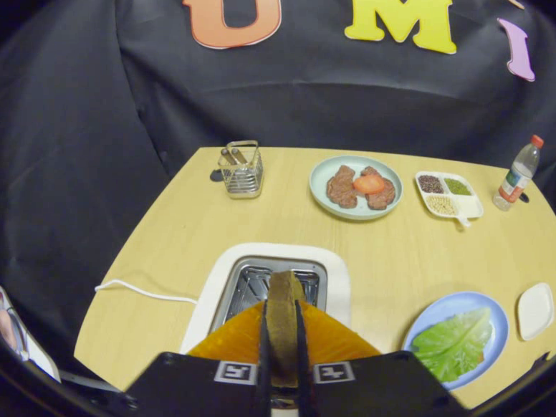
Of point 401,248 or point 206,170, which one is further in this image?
point 206,170

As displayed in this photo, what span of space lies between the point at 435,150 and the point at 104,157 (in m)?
1.13

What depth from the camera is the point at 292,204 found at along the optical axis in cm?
46.5

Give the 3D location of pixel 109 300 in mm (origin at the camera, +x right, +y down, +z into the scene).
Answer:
(-313, 197, 304)

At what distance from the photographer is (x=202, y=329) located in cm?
13.9

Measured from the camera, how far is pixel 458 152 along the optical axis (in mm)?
617

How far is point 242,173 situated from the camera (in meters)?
0.44

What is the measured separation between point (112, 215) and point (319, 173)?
71.8cm

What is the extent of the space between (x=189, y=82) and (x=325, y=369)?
0.81 meters

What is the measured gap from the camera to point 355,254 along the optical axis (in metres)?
0.36

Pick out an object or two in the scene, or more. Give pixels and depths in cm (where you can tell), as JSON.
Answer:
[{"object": "wooden table", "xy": [398, 253], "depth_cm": 34.9}, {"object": "flat green lettuce leaf", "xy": [454, 345]}, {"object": "small white dish", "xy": [534, 310]}, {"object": "wire basket", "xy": [242, 169]}, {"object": "tomato slice", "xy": [374, 185], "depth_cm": 45.0}, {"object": "white toaster", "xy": [223, 275], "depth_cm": 17.7}]

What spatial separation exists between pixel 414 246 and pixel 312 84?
557mm

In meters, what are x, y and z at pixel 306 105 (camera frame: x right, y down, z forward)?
(0.082, -0.353, 0.625)

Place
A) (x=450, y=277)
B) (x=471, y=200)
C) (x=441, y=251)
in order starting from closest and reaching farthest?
(x=450, y=277)
(x=441, y=251)
(x=471, y=200)

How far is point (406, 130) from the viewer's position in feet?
2.02

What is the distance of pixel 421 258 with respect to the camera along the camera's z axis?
1.094 ft

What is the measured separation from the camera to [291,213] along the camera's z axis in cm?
44.5

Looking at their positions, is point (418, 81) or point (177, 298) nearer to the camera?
point (177, 298)
